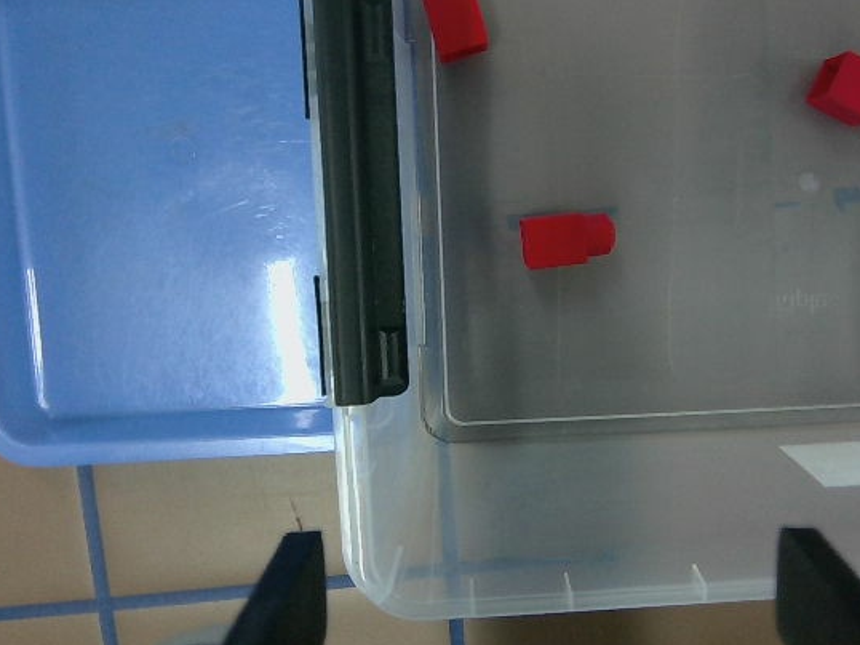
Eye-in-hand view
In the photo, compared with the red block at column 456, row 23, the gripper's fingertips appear lower.
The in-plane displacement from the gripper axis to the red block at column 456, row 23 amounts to 1.5 inches left and 6.9 inches up.
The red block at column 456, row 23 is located 13.7 inches from the end effector's fingertips.
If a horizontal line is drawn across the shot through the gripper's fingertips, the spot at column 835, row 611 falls below it.
